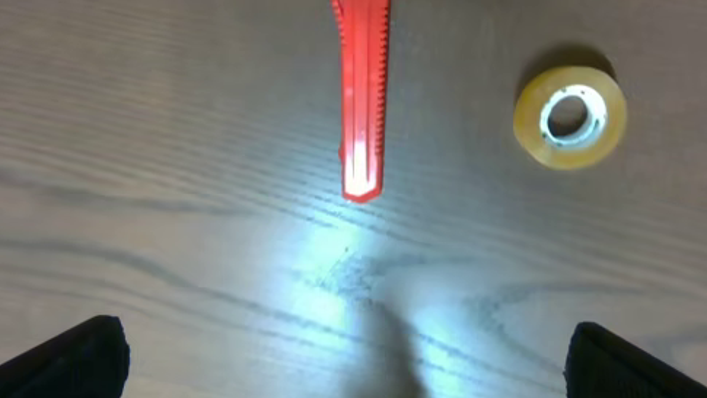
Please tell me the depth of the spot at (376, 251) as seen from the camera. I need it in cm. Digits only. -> 30.9
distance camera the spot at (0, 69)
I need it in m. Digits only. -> 0.293
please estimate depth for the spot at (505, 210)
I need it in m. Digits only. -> 0.294
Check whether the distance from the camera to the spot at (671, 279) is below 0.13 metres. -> No.
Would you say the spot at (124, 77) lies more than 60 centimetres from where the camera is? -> No.
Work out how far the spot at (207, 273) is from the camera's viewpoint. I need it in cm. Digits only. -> 32.4
